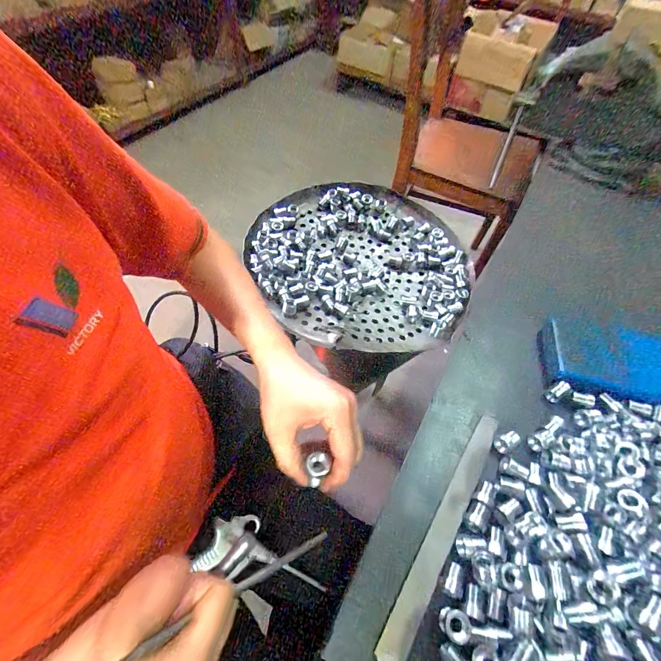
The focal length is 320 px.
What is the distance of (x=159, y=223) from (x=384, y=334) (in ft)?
1.096

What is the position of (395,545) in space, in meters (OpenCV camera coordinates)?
(0.065, 0.214, 0.320)

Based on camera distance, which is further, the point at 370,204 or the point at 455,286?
the point at 370,204

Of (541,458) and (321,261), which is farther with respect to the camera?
(321,261)

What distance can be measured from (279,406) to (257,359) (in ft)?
0.152

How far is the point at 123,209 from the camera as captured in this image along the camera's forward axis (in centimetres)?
26.2

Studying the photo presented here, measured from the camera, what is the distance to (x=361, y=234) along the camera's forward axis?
0.620m

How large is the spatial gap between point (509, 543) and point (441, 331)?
11.11 inches

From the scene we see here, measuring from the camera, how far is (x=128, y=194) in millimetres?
252

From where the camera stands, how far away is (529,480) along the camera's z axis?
0.332m

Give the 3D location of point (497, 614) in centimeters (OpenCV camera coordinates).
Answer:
(14.2, 24.1, 27.3)

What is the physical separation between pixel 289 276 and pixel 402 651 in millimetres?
449

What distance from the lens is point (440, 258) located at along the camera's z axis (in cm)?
58.4

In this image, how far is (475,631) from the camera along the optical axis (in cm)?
26.7

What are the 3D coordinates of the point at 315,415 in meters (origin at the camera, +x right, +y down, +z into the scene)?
(-0.012, 0.067, 0.252)

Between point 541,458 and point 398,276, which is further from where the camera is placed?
point 398,276

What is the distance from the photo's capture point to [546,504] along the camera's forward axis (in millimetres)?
320

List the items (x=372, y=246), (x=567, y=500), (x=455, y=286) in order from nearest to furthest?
(x=567, y=500) < (x=455, y=286) < (x=372, y=246)

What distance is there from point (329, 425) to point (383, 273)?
1.244ft

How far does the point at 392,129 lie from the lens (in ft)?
1.386

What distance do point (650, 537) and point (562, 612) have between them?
0.361ft

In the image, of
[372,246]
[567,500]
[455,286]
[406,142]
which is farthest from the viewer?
[372,246]

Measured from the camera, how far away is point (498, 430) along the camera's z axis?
372mm
